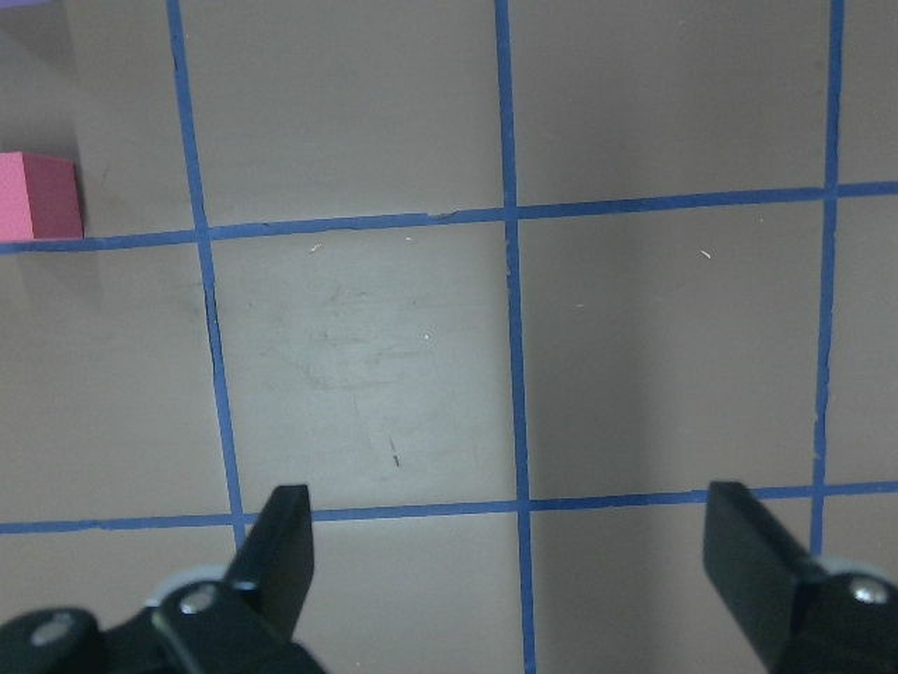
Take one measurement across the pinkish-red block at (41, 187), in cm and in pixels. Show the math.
True span ≈ 5.9 cm
Opposite edges: (41, 156), (41, 239)
Span in pixels = 239 − 156 = 83 px
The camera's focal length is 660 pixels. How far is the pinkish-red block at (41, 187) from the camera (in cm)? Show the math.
Depth = focal length × true span ÷ span in pixels = 660 × 5.9 ÷ 83 = 46.9 cm
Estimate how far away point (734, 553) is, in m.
0.13
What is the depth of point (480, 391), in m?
0.53
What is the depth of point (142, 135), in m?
0.49
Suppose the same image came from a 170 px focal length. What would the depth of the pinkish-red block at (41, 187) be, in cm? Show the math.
Depth = focal length × true span ÷ span in pixels = 170 × 5.9 ÷ 83 = 12.1 cm
